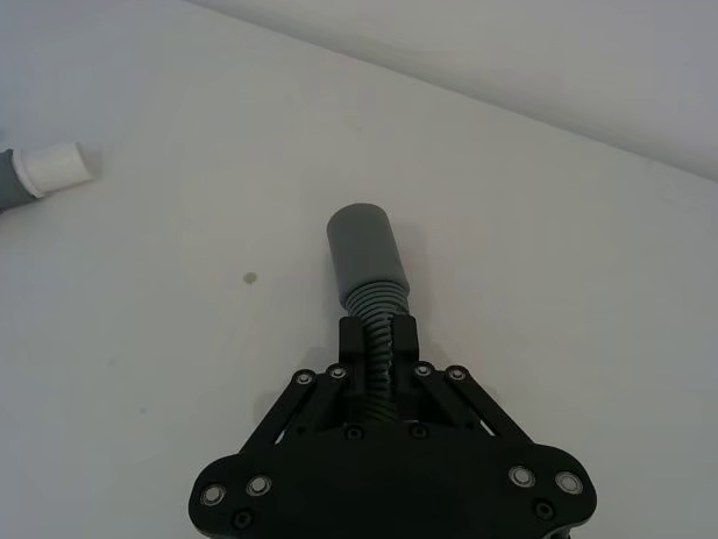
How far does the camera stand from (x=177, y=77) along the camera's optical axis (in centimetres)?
26.1

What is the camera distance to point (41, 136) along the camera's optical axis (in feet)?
0.78

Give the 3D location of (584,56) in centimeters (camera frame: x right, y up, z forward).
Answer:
(11.7, 11.1, 23.6)

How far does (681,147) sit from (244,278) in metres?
0.23

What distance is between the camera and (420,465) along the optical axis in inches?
4.24

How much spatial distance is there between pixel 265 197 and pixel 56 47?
0.18m

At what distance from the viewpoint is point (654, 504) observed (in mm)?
149

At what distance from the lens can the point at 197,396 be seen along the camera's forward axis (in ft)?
0.56

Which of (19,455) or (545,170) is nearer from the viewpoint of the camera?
(19,455)

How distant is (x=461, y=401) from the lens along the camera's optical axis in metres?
0.14

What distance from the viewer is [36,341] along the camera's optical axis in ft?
0.59

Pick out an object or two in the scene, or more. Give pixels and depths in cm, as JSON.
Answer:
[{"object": "smooth grey cuff", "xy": [368, 256], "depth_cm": 17.9}]

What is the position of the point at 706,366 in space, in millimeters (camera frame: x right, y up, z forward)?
(132, -37, 172)

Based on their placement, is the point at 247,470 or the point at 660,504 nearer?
the point at 247,470

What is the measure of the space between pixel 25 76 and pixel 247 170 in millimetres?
157

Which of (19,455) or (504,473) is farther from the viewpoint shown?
(19,455)

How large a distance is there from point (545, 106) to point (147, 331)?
0.24 m

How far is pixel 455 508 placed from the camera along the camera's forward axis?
0.10 metres
